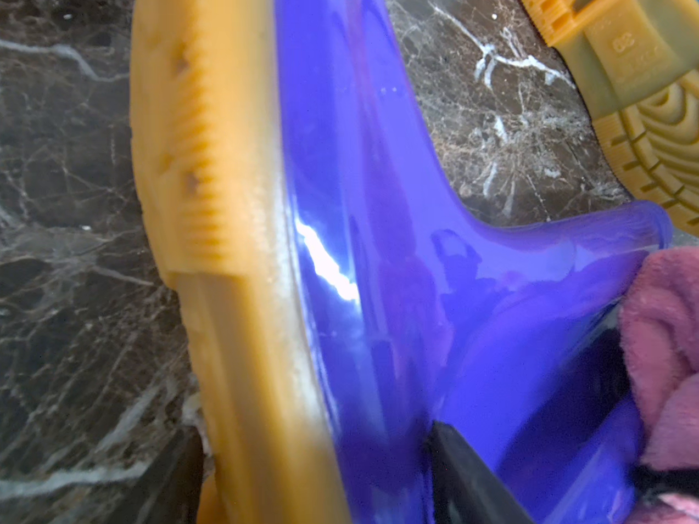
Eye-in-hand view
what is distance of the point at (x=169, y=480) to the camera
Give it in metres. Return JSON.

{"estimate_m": 0.073}

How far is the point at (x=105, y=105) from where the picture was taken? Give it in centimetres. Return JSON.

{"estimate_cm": 11.2}

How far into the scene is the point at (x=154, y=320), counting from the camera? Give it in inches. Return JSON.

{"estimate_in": 4.4}

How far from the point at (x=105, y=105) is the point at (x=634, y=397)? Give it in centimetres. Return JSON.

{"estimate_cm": 24.7}

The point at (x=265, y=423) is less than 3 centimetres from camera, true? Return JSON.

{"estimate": false}

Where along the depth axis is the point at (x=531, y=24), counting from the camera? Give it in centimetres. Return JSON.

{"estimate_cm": 26.0}

